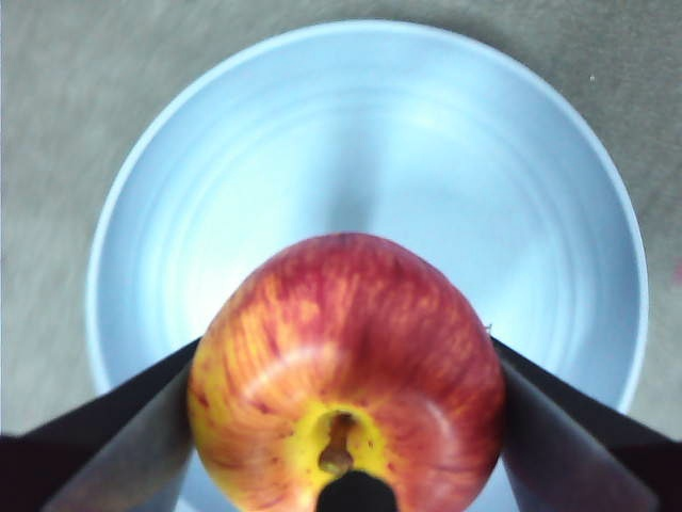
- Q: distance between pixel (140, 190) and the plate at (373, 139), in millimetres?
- It comes to 90 millimetres.
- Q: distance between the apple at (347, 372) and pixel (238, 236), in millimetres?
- It comes to 120 millimetres.
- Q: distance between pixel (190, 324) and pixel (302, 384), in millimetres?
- It comes to 122 millimetres.
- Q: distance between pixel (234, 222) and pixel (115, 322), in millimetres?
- It comes to 57 millimetres.
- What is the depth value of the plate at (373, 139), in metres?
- I'd say 0.193 metres.
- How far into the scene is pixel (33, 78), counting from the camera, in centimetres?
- It's 19.0 centimetres away.
